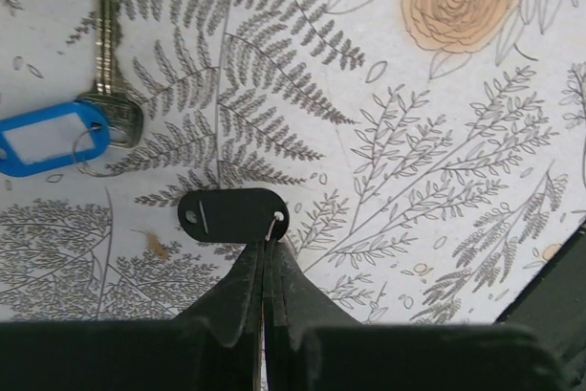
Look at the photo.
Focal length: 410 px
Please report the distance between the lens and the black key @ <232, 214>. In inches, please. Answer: 6.6 inches
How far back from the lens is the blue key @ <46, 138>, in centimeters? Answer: 14.9 centimeters
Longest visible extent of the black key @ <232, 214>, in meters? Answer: 0.046 meters
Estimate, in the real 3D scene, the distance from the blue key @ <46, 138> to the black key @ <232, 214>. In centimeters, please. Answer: 7.4 centimeters
